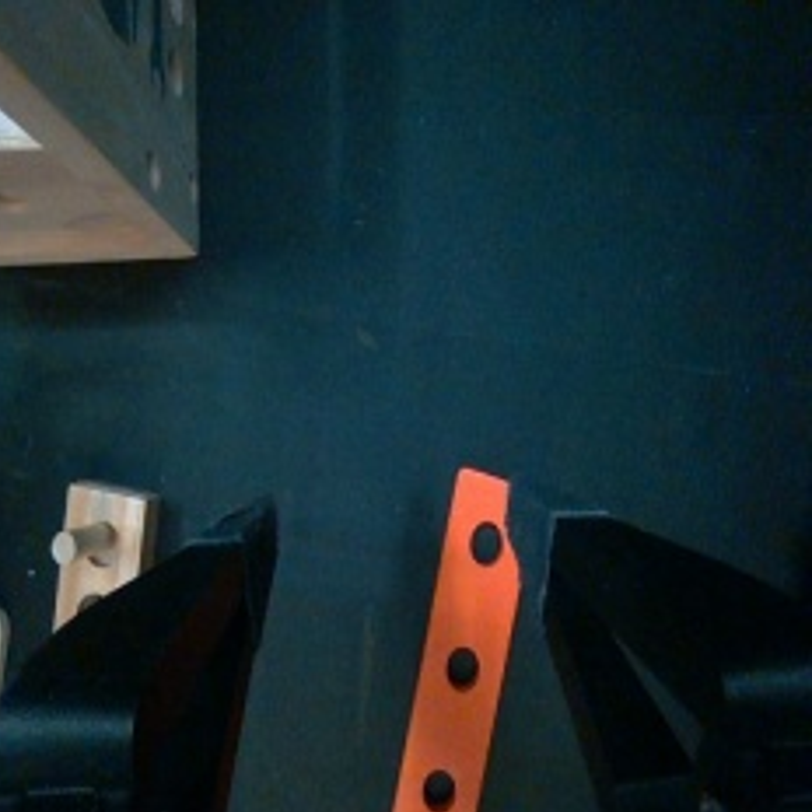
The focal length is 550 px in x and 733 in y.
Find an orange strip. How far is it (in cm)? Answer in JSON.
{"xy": [474, 603], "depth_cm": 19.6}
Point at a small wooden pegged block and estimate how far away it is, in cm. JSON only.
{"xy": [106, 540], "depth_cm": 19.3}
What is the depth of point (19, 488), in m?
0.212
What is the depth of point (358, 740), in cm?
20.1
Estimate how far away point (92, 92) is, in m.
0.126
